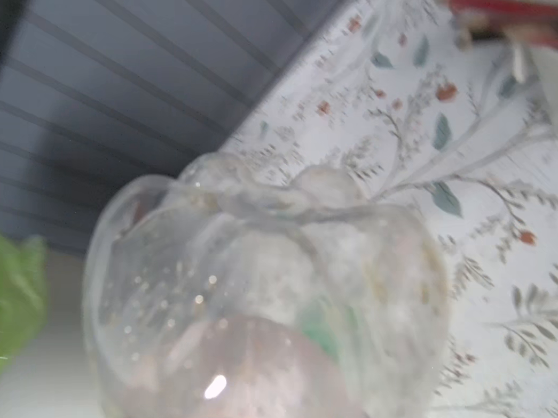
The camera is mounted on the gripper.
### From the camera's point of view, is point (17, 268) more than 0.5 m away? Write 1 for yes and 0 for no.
0

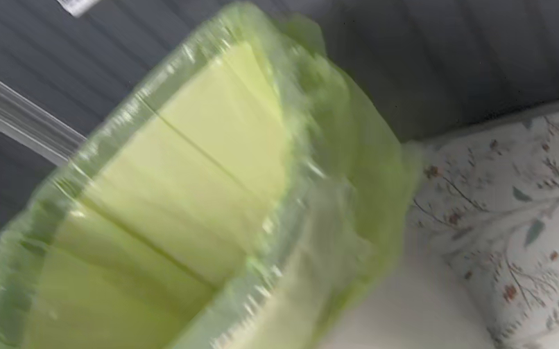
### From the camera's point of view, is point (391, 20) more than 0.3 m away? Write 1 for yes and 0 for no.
1

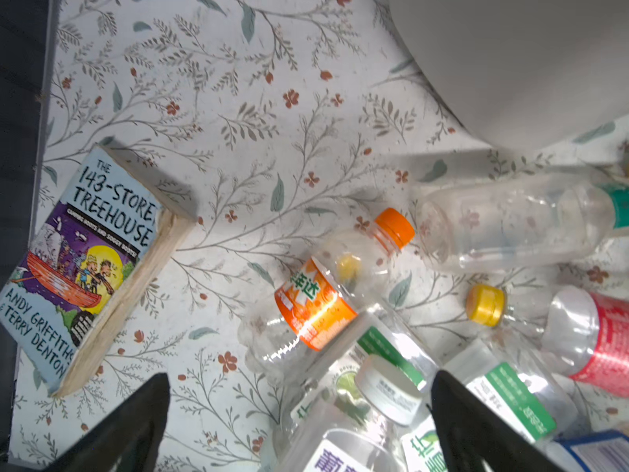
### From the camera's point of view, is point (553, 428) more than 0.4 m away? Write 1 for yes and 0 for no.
0

